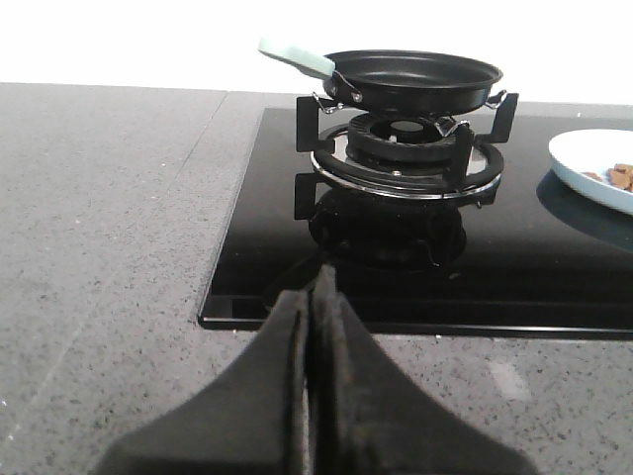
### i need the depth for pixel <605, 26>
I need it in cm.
66.6 centimetres from the camera.

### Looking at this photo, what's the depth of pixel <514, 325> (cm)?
Depth: 26.2 centimetres.

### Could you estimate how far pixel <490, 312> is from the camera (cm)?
Pixel <490, 312> sits about 27.1 centimetres away.

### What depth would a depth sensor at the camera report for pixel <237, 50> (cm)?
It's 68.3 centimetres away.

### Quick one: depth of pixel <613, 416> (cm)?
Approximately 21.5 centimetres.

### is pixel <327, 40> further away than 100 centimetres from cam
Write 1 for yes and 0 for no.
0

